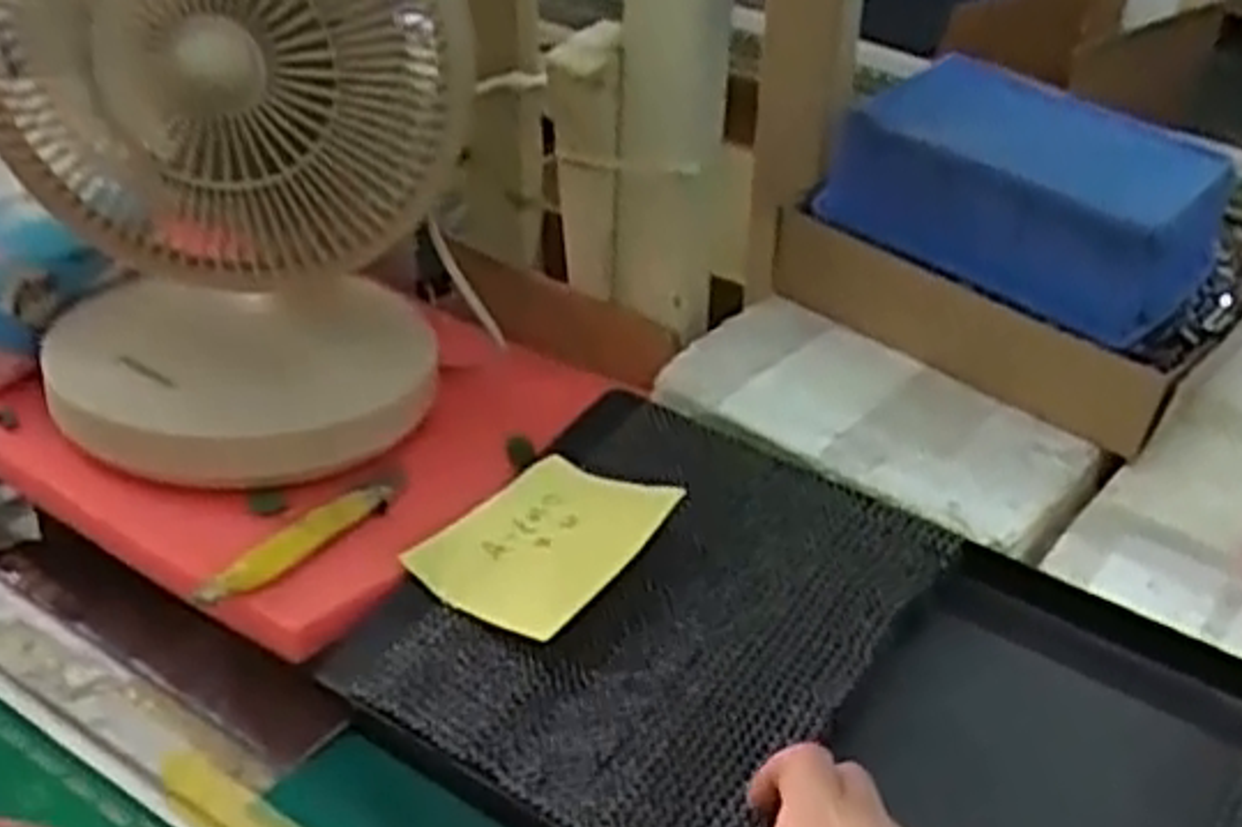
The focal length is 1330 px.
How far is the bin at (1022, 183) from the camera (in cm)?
72.9
